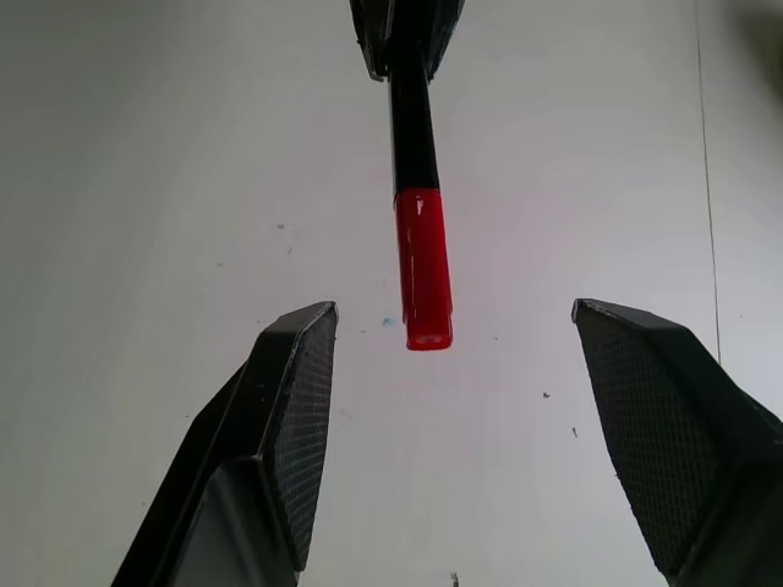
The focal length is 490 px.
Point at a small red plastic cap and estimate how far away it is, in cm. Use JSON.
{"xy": [425, 281], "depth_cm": 10.2}
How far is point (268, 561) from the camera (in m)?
0.067
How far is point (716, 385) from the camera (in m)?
0.066
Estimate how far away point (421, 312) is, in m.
0.099
